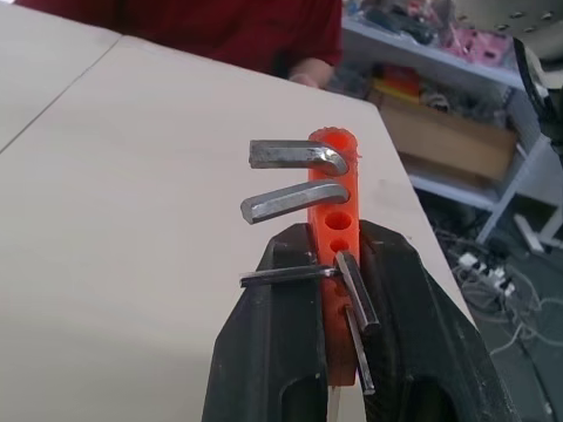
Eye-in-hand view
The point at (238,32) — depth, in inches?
32.8 in
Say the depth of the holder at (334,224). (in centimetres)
8.2 cm
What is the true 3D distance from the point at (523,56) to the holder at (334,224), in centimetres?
20.3 cm
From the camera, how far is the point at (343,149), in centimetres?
8.3 cm
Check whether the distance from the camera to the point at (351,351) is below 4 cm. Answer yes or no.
No
